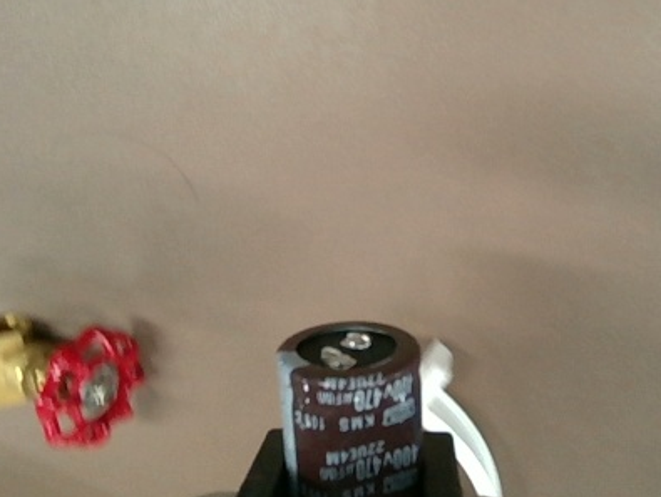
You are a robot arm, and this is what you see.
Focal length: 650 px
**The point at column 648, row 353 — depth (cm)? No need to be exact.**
26

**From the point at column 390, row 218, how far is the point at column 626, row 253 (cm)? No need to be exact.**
10

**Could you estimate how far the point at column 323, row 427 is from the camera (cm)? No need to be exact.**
13

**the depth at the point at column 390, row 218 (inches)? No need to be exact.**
10

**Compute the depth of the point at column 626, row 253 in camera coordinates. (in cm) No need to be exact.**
25

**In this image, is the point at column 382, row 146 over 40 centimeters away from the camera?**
Nope.

